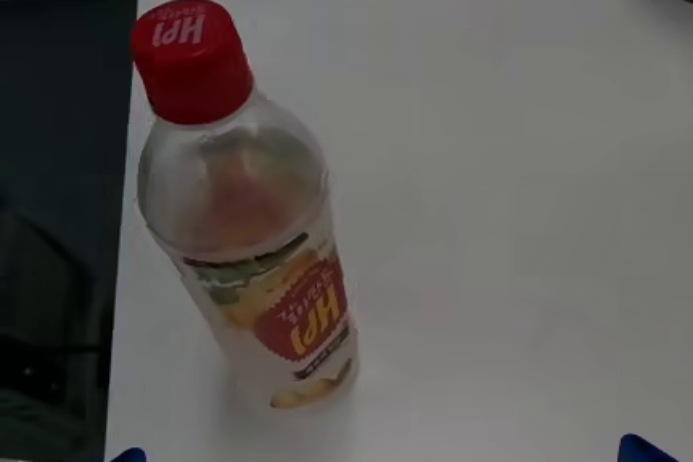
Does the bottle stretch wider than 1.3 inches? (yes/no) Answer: Yes.
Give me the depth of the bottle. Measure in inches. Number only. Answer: 8.0
